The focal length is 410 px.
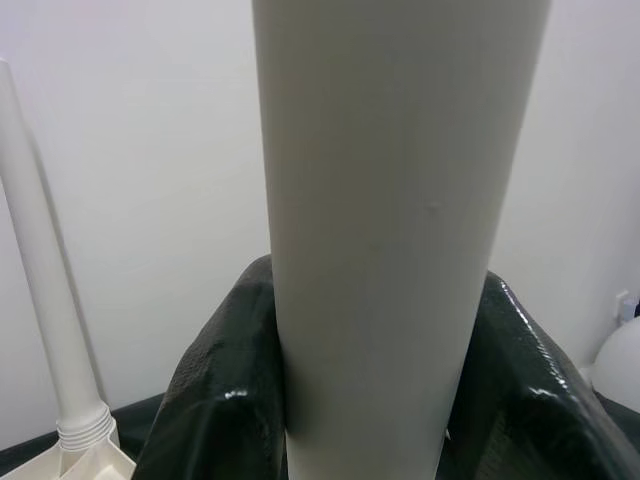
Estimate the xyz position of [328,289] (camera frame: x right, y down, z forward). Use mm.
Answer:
(1, 7, 57)

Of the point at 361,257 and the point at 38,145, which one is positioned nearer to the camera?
the point at 361,257

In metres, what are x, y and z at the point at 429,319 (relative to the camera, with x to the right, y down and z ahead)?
(0.015, 0.011, 0.057)

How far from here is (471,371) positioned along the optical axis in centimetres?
6.3

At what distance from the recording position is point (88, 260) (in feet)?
1.531

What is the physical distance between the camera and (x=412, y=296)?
5.5cm

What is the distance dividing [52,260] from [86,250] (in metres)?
0.048

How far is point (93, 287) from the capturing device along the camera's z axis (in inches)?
18.72

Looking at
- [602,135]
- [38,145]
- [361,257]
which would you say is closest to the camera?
[361,257]

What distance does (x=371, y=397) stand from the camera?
0.202 feet

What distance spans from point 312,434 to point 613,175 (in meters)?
0.975

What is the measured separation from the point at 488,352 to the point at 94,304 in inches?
20.38

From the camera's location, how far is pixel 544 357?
57mm

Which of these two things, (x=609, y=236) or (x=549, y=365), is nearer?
(x=549, y=365)

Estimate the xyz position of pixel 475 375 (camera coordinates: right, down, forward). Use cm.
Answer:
(2.3, 2.1, 6.1)

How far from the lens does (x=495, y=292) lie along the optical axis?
0.217 feet

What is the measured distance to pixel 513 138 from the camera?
5.5 cm

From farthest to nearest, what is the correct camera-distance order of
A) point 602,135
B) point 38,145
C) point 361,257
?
point 602,135
point 38,145
point 361,257

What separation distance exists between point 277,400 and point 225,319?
1.4 cm

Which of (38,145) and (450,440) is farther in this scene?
(38,145)

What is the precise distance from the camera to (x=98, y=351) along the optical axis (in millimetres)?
493

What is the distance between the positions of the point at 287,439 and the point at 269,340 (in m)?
0.025

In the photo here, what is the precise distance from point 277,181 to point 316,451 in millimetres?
48
